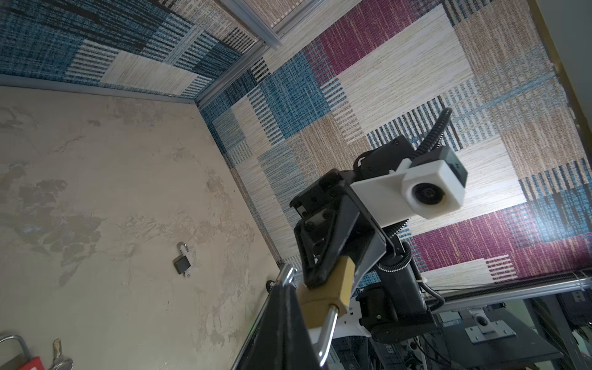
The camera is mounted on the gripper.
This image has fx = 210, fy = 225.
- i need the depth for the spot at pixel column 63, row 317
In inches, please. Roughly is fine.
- 13 inches
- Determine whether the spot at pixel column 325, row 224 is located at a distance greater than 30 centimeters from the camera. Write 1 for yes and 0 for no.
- 0
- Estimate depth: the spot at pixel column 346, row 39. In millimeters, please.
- 640 millimeters
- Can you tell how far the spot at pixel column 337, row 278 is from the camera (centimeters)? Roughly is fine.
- 14 centimeters
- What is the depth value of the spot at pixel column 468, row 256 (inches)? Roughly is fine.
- 26 inches
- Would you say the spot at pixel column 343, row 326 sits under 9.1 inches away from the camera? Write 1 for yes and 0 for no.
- 0
